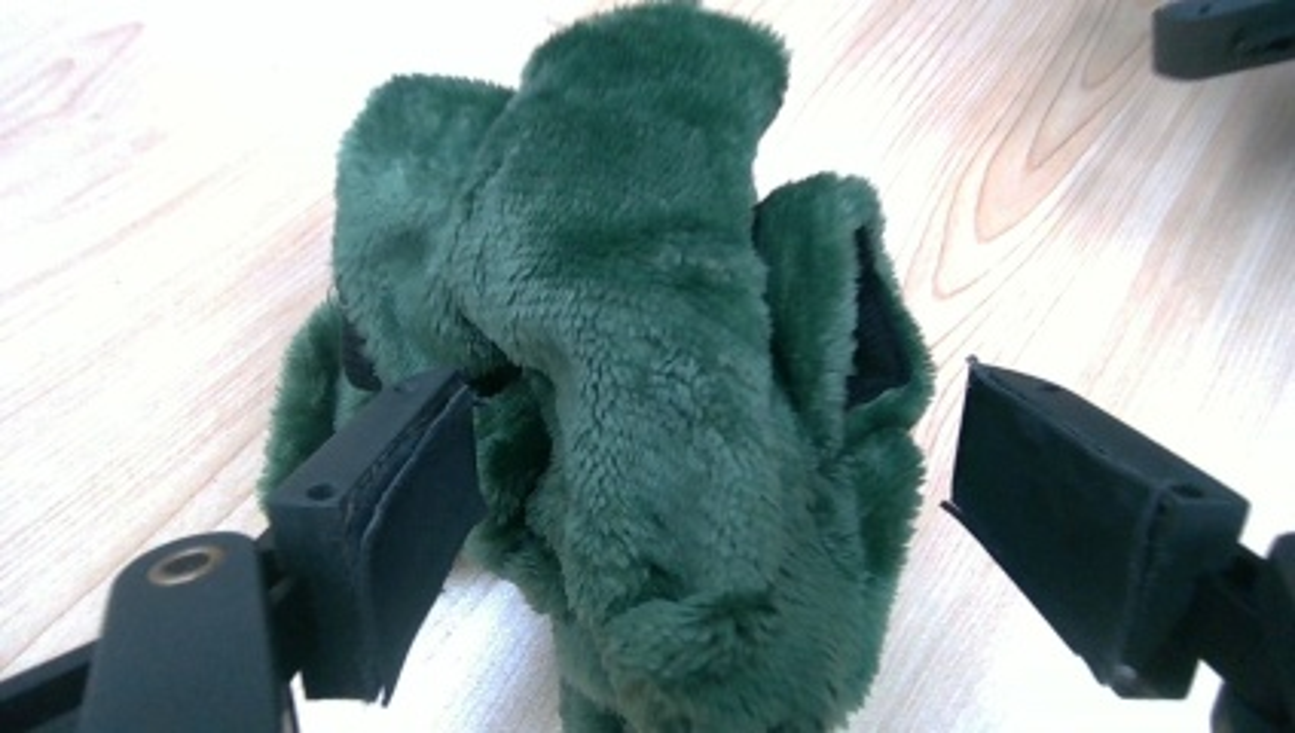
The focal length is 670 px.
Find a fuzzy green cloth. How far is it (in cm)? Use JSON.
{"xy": [642, 398], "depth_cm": 8.7}
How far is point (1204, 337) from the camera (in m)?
0.207
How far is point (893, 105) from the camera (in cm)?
23.7
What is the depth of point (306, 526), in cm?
6.2
